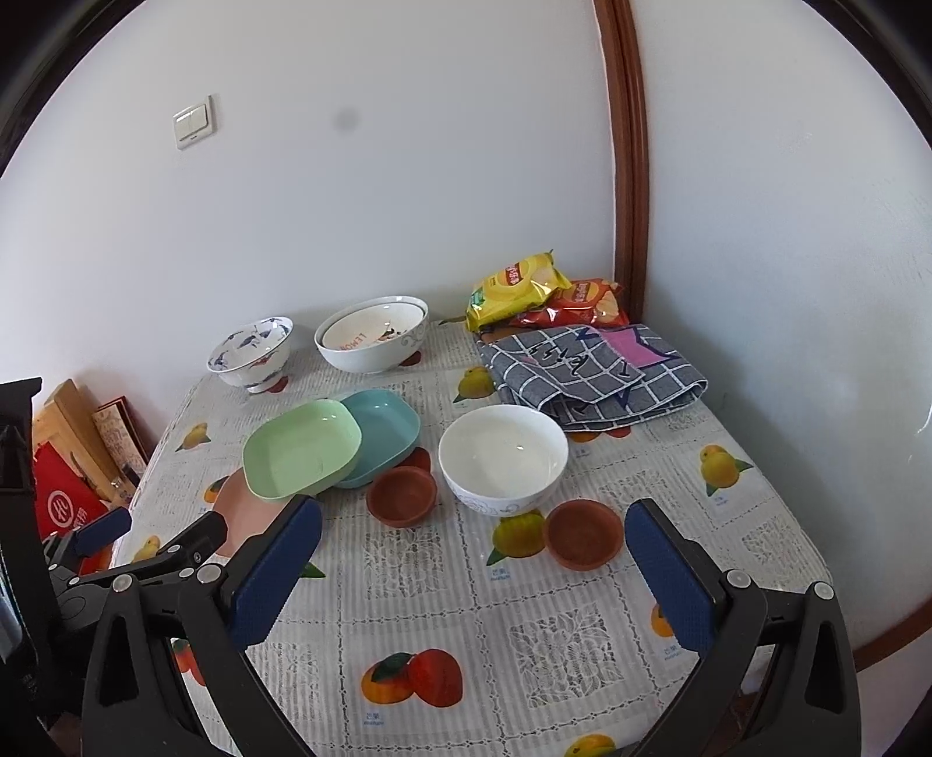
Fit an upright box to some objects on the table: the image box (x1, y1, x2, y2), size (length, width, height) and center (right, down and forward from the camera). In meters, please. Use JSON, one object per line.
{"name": "brown clay bowl", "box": [543, 499, 624, 571], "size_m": [0.066, 0.063, 0.028], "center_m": [0.105, 0.143, 0.289]}
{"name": "brown clay bowl", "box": [366, 466, 437, 528], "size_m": [0.068, 0.068, 0.028], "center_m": [-0.063, 0.125, 0.347]}

